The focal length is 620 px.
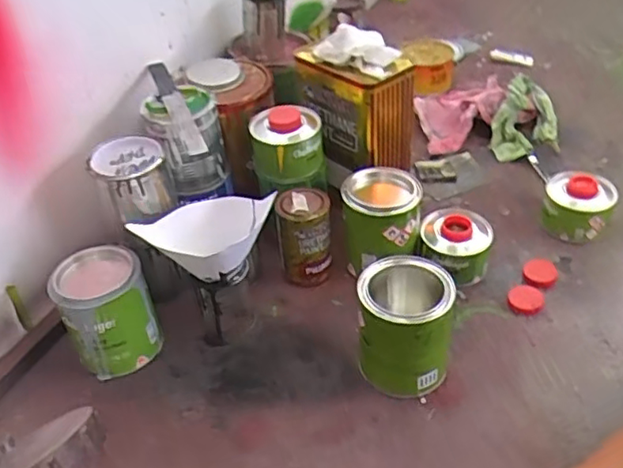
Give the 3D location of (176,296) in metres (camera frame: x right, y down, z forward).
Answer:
(-0.198, 0.092, 0.909)

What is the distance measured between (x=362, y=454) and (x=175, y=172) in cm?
45.1

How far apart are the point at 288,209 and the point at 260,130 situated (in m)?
0.12

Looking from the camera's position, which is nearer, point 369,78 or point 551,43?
point 369,78

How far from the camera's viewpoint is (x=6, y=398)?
0.77 meters

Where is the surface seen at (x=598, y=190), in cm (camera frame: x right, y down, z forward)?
(43.3, -6.5, 93.2)

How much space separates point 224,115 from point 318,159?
0.16 meters

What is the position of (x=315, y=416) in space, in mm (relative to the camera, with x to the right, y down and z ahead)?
(5, 216, 732)

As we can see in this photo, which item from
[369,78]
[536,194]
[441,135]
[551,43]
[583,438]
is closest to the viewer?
[583,438]

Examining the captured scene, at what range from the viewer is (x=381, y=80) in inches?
34.88

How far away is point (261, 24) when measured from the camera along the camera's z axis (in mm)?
1067

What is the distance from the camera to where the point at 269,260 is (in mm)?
997

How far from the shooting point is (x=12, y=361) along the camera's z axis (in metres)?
0.80

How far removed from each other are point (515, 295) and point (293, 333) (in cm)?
30.9

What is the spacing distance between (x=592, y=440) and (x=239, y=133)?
63.5 centimetres

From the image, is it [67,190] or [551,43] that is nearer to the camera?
[67,190]

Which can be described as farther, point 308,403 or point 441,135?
point 441,135

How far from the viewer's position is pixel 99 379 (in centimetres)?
79.9

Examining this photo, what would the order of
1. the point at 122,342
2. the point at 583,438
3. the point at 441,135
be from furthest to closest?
1. the point at 441,135
2. the point at 122,342
3. the point at 583,438

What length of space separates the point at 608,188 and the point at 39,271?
82.8 centimetres

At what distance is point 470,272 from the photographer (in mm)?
877

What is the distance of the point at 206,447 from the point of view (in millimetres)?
710

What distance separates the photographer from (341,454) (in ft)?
2.28
